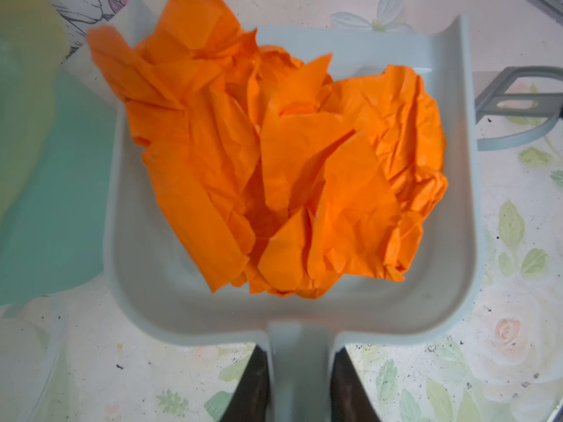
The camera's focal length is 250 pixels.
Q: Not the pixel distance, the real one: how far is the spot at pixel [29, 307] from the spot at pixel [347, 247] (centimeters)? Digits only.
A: 39.2
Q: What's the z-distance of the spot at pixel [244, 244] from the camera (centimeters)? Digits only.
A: 9.6
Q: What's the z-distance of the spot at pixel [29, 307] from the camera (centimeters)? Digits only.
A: 31.1
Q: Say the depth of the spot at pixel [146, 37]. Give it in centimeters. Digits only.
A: 10.2
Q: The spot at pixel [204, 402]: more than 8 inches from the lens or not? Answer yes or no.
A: Yes.
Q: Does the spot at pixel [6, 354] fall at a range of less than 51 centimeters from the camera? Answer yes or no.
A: Yes.
